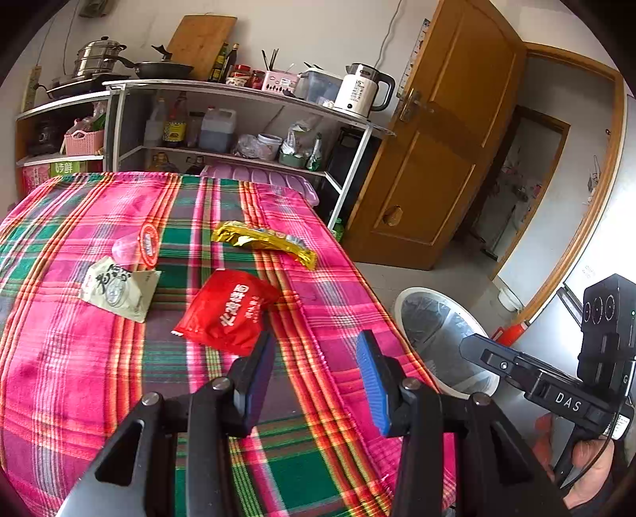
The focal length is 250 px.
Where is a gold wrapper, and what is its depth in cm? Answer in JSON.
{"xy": [264, 241], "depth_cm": 27.1}
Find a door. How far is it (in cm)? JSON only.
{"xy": [437, 159], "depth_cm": 106.6}
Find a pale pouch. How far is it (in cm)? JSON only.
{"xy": [119, 288], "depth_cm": 16.3}
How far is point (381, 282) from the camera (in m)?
1.318
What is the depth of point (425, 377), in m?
0.214
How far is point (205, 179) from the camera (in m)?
0.406
